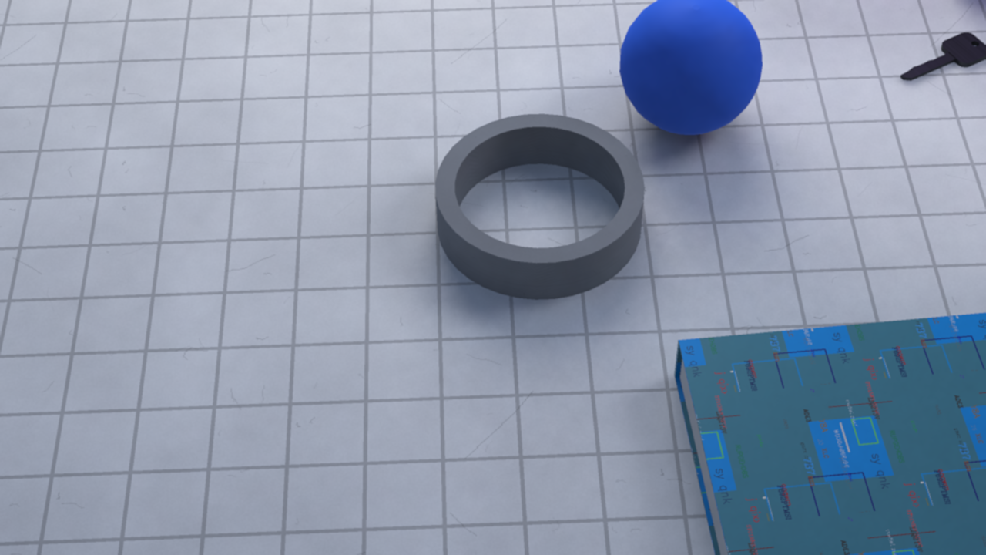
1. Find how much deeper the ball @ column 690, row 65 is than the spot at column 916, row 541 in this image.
Approximately 131 millimeters
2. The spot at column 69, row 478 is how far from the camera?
Approximately 667 millimeters
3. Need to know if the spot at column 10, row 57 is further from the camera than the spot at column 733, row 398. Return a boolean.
True
